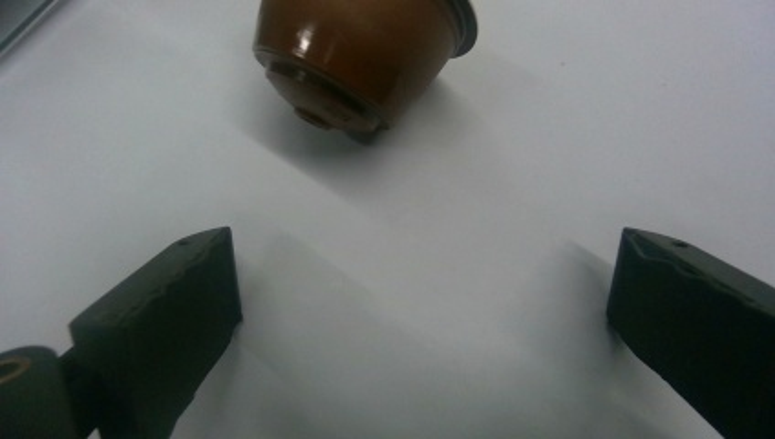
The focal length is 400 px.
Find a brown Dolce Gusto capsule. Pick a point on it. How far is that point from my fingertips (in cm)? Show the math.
Where the fingertips would meet: pixel (418, 242), depth ≈ 11.2 cm
Brown Dolce Gusto capsule: pixel (353, 53), depth ≈ 8.0 cm
Ahead = object depth - fingertip depth = 8.0 - 11.2 = -3.2 cm
Right of the fingertips ≈ -1.6 cm
Down from the fingertips ≈ -4.0 cm
Straight-line distance = sqrt(ahead^2 + right^2 + down^2) = sqrt((-3.2)^2 + (-1.6)^2 + (-4.0)^2) = 5.4 cm
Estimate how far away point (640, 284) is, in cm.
7.5
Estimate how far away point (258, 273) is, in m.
0.100
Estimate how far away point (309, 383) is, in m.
0.092
